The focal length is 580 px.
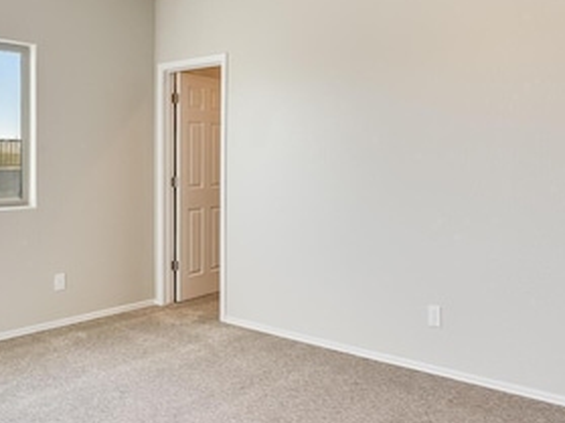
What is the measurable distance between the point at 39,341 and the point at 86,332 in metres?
0.32

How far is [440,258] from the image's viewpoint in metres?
3.43

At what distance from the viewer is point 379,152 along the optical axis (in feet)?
11.9

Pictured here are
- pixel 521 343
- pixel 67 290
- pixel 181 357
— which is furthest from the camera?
pixel 67 290

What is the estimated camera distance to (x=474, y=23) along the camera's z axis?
319 cm

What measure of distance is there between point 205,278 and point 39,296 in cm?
152

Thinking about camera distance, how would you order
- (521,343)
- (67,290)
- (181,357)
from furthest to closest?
(67,290)
(181,357)
(521,343)

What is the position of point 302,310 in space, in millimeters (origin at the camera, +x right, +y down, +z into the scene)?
(144, 677, 4139)

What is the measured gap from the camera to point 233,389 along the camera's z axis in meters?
3.31

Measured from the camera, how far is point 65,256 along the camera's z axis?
177 inches

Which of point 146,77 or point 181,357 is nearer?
point 181,357

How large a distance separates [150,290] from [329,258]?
6.23 ft

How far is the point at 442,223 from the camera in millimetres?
3404

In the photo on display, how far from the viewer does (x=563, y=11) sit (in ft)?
9.47

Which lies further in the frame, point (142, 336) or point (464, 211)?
point (142, 336)

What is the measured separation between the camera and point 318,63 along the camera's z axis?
3877mm

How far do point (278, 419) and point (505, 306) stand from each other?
136cm

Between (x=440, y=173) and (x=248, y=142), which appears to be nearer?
(x=440, y=173)

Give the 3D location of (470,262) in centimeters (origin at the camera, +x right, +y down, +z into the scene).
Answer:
(107, 28, 332)

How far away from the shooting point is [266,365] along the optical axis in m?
3.67

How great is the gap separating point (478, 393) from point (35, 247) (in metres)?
3.14

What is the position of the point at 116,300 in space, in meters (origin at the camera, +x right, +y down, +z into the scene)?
(-1.35, 0.71, 4.85)

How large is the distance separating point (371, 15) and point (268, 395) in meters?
2.36
